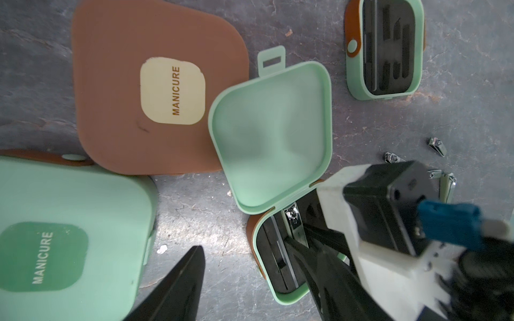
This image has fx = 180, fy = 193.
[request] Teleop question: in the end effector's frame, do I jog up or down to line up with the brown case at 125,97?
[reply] up
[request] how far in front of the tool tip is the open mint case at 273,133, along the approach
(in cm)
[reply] 8.8
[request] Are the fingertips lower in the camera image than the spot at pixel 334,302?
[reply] No.
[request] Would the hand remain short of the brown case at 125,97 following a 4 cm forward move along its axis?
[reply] Yes.
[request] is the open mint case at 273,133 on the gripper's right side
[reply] Yes.
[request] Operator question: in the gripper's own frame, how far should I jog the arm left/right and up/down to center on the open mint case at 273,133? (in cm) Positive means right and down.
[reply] (1.3, -3.4)
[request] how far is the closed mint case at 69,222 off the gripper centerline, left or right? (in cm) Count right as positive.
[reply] -11.5
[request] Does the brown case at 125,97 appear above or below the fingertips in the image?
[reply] Above.
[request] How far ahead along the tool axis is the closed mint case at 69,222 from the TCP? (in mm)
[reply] 18
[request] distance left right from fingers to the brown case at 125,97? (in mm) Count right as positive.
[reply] -84
